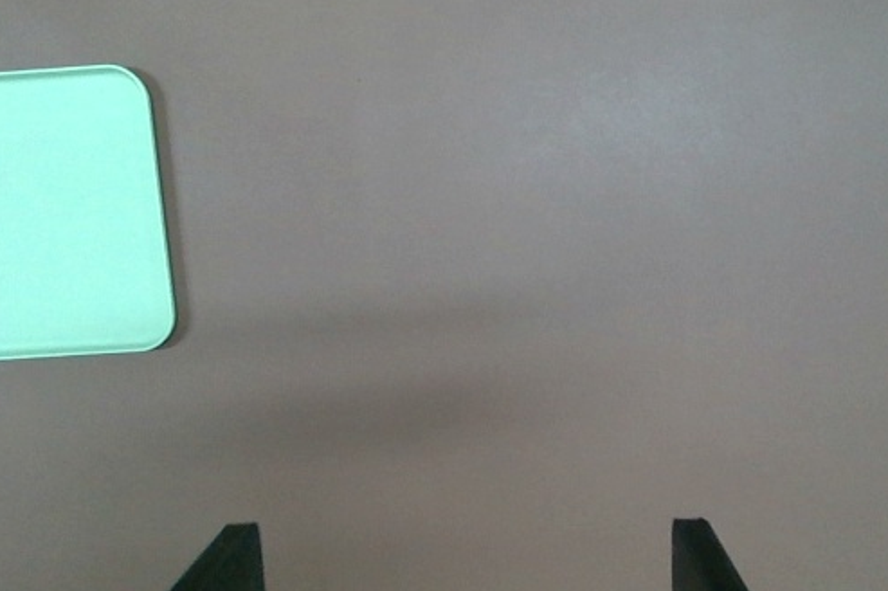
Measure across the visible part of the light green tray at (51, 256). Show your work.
Real size ≈ 26.7 cm
Edges: (38, 71), (55, 355)
Size in pixels = √((55 - 38)² + (355 - 71)²) = 285 px
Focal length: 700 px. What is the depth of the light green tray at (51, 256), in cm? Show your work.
Depth = focal length · real size / size in pixels = 700 · 26.7 / 285 = 65.6 cm
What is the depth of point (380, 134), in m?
0.641
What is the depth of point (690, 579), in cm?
13.5
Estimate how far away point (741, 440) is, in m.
0.669
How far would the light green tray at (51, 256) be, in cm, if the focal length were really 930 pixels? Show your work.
Depth = focal length · real size / size in pixels = 930 · 26.7 / 285 = 87.1 cm
